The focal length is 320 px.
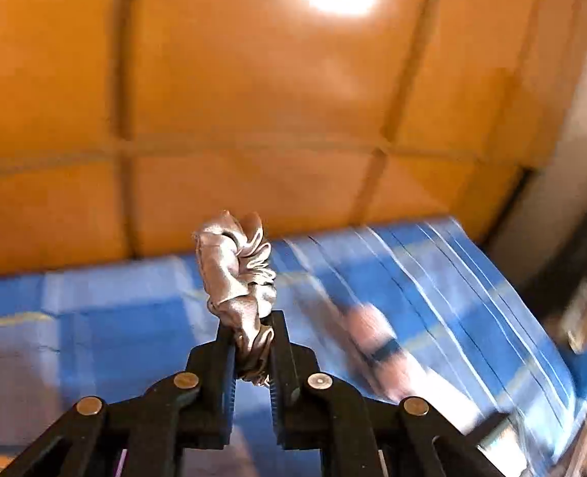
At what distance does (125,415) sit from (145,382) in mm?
257

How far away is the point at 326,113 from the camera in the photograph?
0.383 m

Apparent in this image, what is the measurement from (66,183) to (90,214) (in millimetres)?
53

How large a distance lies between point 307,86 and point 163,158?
187 mm

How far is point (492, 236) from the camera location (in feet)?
3.430

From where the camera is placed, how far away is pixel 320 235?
53.3cm

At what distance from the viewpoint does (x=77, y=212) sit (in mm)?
302

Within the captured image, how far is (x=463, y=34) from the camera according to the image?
38.1 centimetres

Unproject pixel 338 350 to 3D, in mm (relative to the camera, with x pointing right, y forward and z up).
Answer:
(59, 374, -139)

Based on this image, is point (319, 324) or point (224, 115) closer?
point (224, 115)

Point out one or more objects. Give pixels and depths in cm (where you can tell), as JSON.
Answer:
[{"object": "brownish satin scrunchie", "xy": [237, 268]}, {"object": "blue checked cloth", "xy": [73, 330], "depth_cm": 27.8}]

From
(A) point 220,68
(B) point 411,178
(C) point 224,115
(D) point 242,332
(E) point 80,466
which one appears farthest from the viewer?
(B) point 411,178

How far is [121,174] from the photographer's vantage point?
304 millimetres

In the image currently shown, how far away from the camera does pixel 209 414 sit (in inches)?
2.64

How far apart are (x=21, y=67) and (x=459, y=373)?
25.42 inches

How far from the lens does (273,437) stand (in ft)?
0.890

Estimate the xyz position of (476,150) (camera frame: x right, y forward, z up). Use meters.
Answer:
(0.439, 0.630, 0.201)

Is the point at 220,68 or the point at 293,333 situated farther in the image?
the point at 293,333
